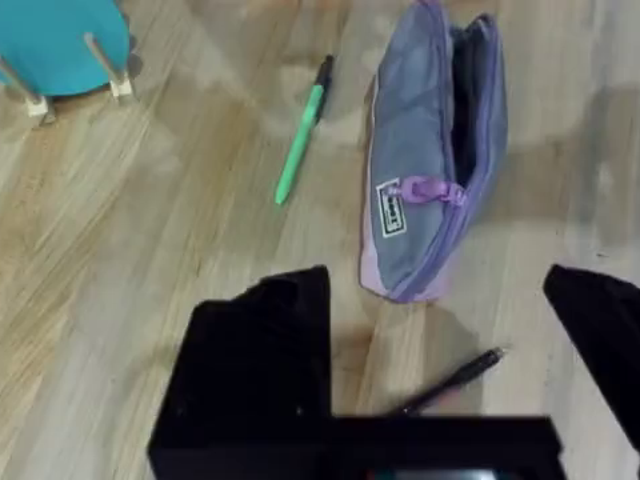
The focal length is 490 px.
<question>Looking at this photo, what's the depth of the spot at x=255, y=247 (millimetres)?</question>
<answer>390 mm</answer>
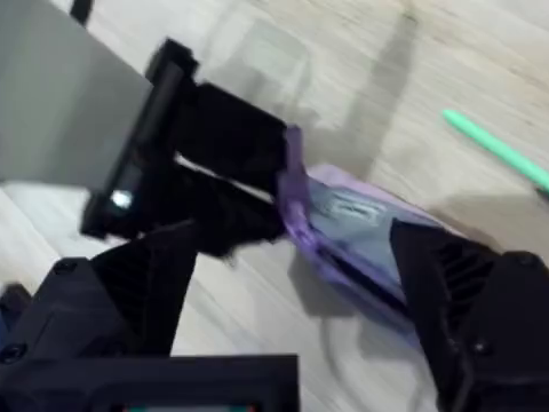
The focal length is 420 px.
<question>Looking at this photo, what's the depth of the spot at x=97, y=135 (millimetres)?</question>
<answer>172 mm</answer>
